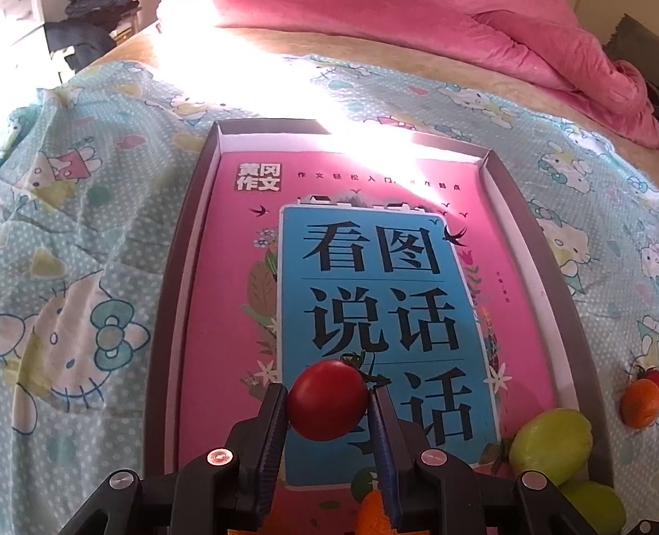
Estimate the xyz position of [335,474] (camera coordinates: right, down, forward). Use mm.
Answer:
(2, 88, 122)

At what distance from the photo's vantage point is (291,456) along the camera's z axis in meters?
0.12

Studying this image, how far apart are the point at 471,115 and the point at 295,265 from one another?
330mm

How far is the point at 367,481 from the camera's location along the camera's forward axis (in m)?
0.12

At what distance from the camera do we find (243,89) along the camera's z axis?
31.2cm

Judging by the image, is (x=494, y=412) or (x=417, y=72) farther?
(x=417, y=72)

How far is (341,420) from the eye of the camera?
10.4cm

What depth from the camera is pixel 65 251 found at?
17.6 cm

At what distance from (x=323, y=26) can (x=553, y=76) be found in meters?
0.51

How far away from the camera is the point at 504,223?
0.732 feet

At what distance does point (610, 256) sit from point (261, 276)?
330mm

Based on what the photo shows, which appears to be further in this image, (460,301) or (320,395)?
(460,301)

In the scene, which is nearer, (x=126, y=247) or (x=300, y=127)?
(x=126, y=247)

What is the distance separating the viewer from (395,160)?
24.6 centimetres

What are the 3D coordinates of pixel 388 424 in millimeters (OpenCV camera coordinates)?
(17, 45, 87)

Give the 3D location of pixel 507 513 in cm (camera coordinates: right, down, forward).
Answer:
(4.2, 5.6, 5.3)

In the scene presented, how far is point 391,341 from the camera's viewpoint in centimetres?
16.2

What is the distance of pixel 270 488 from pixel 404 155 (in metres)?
0.24

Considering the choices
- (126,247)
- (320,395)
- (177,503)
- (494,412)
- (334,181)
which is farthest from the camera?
(334,181)

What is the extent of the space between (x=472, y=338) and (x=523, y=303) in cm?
5.3

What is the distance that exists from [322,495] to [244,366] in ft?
0.22

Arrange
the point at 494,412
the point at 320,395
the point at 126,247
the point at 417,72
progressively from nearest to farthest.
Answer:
the point at 320,395 < the point at 494,412 < the point at 126,247 < the point at 417,72

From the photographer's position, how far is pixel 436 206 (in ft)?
0.74
